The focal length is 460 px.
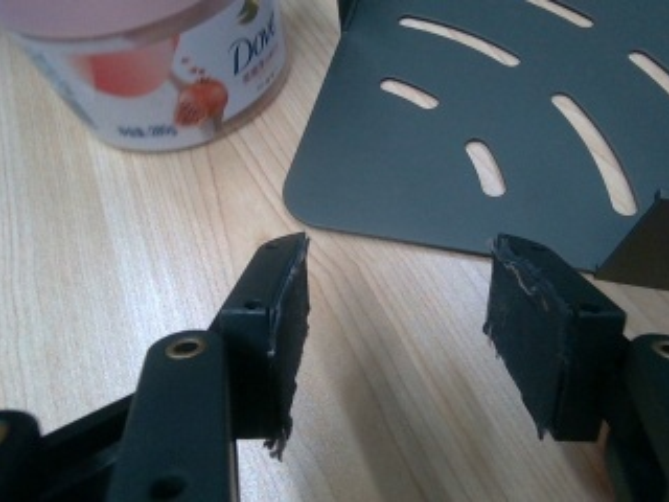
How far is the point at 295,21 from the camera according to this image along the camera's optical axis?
20.8 cm

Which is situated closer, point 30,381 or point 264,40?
point 30,381

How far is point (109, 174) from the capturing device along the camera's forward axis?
17.3 centimetres

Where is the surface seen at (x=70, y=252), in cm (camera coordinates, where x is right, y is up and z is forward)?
(-9.0, 0.0, 15.8)

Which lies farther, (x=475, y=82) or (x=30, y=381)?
(x=475, y=82)

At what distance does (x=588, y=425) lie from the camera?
0.237 feet

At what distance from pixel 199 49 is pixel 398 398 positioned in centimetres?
12.1

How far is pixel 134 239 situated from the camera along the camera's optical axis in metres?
0.16

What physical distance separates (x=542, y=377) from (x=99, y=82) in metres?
0.15

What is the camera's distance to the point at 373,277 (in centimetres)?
14.1

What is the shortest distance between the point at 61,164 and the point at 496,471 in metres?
0.18

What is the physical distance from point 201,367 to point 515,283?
5.7 cm

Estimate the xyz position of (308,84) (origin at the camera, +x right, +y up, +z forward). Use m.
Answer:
(-0.010, 0.068, 0.187)

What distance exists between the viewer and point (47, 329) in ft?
0.47

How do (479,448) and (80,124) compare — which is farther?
(80,124)

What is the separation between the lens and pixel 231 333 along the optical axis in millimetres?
72

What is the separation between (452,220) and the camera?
0.15 m

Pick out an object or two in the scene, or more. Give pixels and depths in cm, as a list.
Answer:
- jar (147, 70): 14.3 cm
